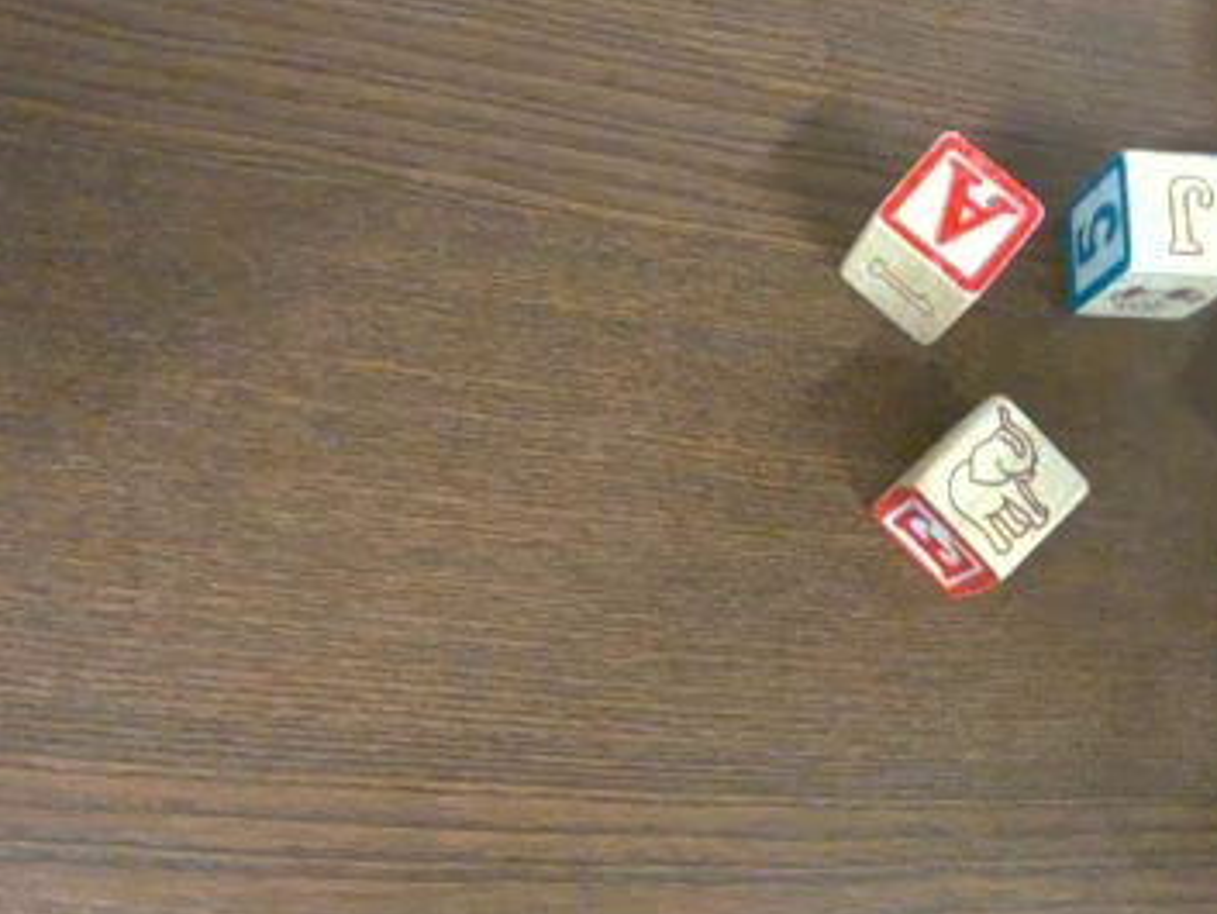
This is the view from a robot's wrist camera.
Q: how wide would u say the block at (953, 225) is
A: around 40 mm
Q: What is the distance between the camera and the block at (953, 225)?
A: around 252 mm
